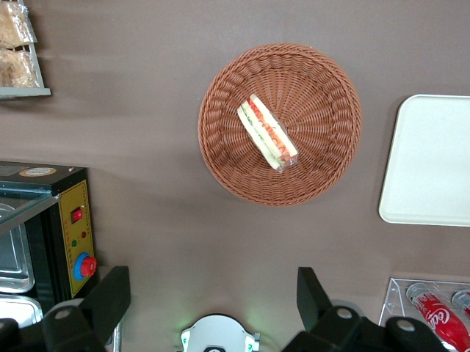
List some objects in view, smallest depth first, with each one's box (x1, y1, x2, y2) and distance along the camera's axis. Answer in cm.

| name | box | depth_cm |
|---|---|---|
| wrapped sandwich | [237, 95, 298, 172] | 48.4 |
| gray metal rack | [0, 0, 51, 99] | 50.9 |
| black yellow machine | [0, 161, 98, 326] | 52.6 |
| packaged bread | [0, 49, 40, 88] | 52.9 |
| brown wicker basket | [198, 43, 361, 206] | 53.4 |
| red soda bottle | [406, 283, 470, 352] | 56.4 |
| white rectangular tray | [379, 95, 470, 227] | 58.3 |

